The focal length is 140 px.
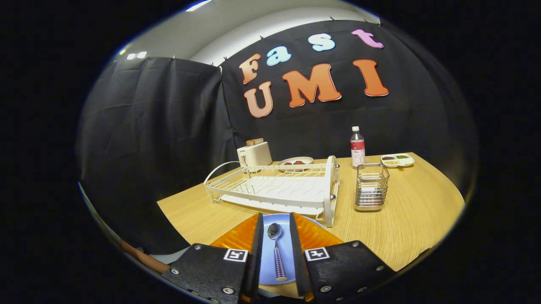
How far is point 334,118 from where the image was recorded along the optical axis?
741 millimetres

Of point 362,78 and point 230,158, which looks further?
point 230,158

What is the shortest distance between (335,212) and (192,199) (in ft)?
1.721

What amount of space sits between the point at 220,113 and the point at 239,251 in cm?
127.2

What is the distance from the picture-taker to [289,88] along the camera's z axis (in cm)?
83.3

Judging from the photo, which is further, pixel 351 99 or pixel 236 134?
pixel 236 134

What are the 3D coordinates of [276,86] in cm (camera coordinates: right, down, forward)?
(1.2, -59.0, 87.6)

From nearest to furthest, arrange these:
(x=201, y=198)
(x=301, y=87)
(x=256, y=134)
(x=201, y=198)
(x=301, y=87)
(x=256, y=134)

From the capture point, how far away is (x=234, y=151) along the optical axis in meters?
1.195

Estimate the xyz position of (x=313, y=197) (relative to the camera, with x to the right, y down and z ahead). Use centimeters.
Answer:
(10.2, 11.8, 33.5)

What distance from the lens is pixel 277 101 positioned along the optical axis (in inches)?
35.72

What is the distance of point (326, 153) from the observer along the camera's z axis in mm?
826

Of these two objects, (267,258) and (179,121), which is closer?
(267,258)

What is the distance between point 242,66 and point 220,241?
137.1 cm

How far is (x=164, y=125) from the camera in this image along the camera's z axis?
73.6 centimetres

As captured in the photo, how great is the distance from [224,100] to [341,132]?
1085 mm

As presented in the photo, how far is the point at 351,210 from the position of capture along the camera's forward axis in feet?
0.843

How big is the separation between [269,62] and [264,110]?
0.476m

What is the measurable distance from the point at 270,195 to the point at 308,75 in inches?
33.41

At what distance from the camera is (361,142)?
458 mm

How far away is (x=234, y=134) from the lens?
1212 millimetres

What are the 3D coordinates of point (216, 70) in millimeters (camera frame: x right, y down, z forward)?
(-598, -1030, 1062)

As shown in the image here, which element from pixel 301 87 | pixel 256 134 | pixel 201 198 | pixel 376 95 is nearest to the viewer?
pixel 201 198
